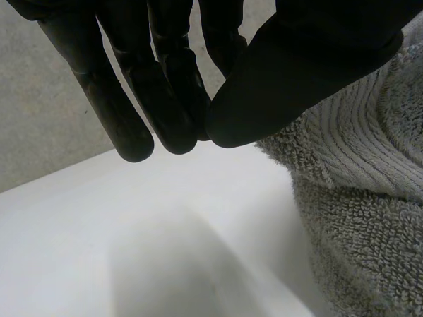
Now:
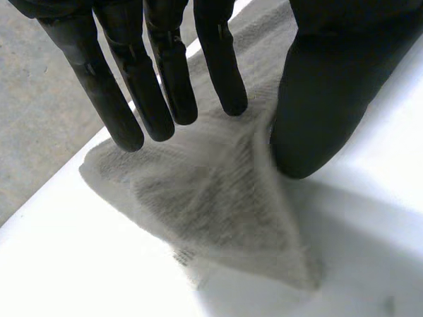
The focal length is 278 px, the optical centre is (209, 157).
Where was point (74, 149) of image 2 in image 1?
[50, 169]
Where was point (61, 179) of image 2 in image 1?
[21, 196]
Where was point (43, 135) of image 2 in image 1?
[27, 148]
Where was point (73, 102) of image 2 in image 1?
[67, 130]
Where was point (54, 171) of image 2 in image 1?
[22, 182]
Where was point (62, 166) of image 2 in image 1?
[32, 180]
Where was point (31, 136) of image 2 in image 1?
[16, 145]
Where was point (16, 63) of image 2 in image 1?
[33, 82]
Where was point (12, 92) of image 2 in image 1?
[17, 104]
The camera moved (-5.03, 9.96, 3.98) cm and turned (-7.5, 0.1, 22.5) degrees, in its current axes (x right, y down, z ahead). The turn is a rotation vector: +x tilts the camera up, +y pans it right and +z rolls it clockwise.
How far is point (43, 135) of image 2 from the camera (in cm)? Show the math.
In image 1: (27, 148)
Lens distortion: small
Without the rotation = (27, 148) rotated by (7.5, -0.1, -22.5) degrees = (30, 183)
Shift in y = 183 - 135 = 48 px
Pixels from centre = 183 - 157 = 26 px
Depth = (focal length × move down - pixels from centre × move ahead) / shift = (278 × 9.96 - 26 × 3.98) / 48 = (2768.88 - 103.48) / 48 = 2665.4 / 48 = 55.5 cm
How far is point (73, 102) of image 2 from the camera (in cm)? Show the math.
In image 1: (67, 130)
Lens distortion: small
Without the rotation = (67, 130) rotated by (7.5, -0.1, -22.5) degrees = (59, 151)
Shift in y = 151 - 102 = 49 px
Pixels from centre = 151 - 157 = -6 px
Depth = (focal length × move down - pixels from centre × move ahead) / shift = (278 × 9.96 - (-6) × 3.98) / 49 = (2768.88 - (-23.88)) / 49 = 2792.76 / 49 = 57.0 cm
